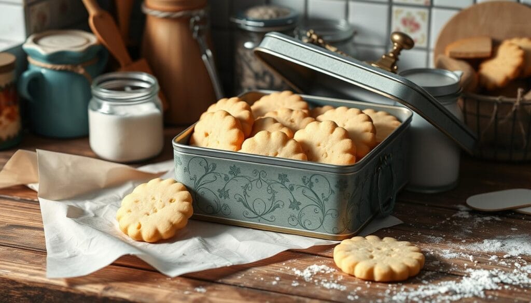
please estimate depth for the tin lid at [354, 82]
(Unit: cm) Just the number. 95.2
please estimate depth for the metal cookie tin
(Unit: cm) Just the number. 91.5
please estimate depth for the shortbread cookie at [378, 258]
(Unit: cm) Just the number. 88.2
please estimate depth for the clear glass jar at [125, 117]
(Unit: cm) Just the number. 106.3
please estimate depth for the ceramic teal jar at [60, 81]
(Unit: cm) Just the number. 111.5
